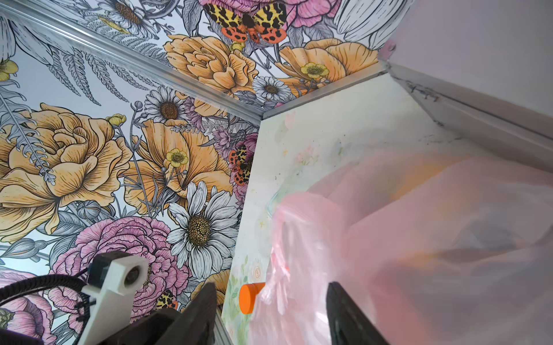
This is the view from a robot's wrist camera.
Operator: I need the depth offset of point (x=228, y=265) relative to point (x=456, y=50), please.
Robot: approximately 0.649 m
Operator: Does point (x=266, y=231) lie beyond 0.9 m of the camera? Reply YES or NO.
Robot: NO
Operator: Depth-wise, point (x=386, y=35) or point (x=202, y=306): which comes first?
Robot: point (x=202, y=306)
Operator: Check whether point (x=213, y=294) lies at a greater depth than point (x=150, y=178). Reply YES or NO.
Robot: NO
